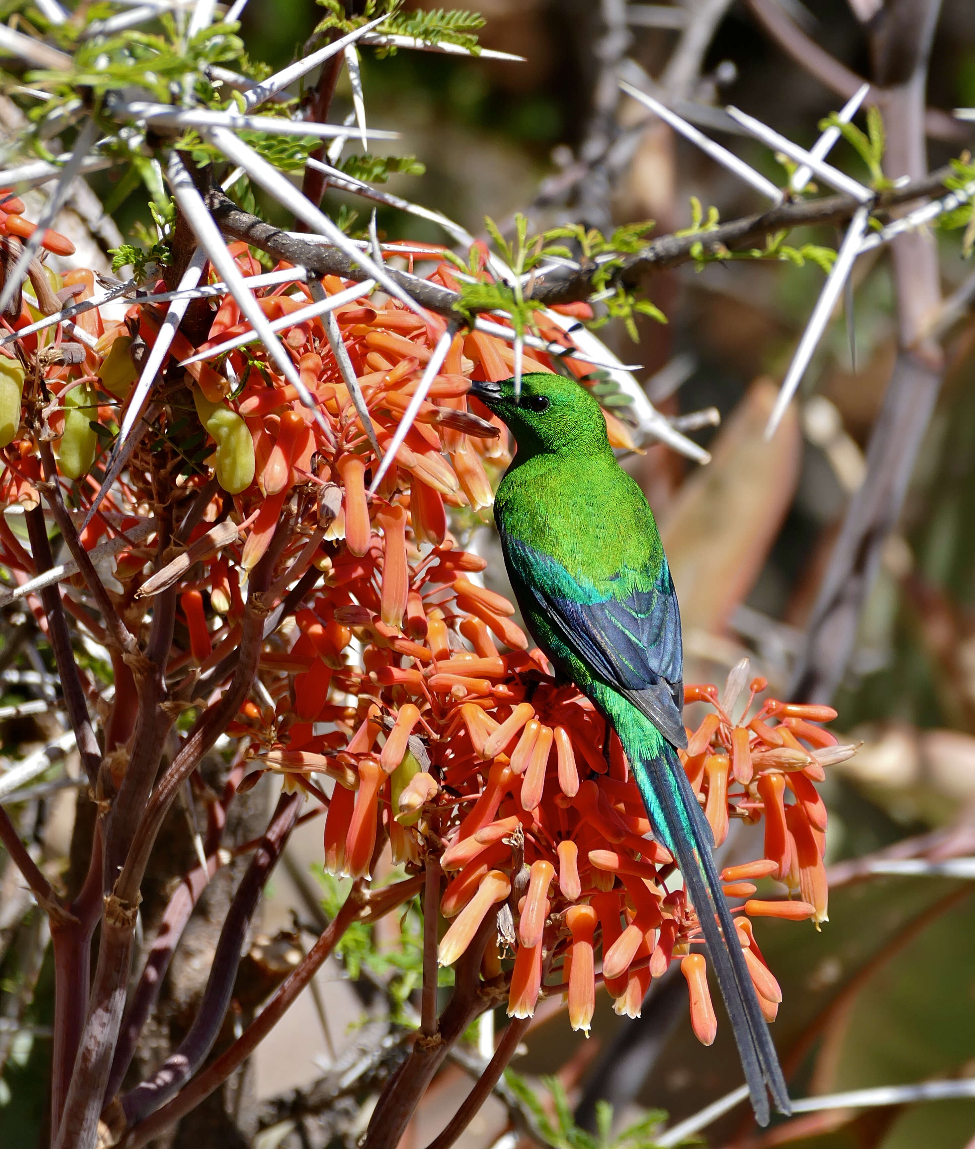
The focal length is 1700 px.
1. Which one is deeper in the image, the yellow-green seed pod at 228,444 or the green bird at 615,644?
The green bird.
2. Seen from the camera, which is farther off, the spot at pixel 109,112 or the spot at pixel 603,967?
The spot at pixel 603,967.
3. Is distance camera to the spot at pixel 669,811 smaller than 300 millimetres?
No.
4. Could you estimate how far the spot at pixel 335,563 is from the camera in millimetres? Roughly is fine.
498 millimetres.
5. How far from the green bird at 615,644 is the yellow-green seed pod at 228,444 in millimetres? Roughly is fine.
189 millimetres.
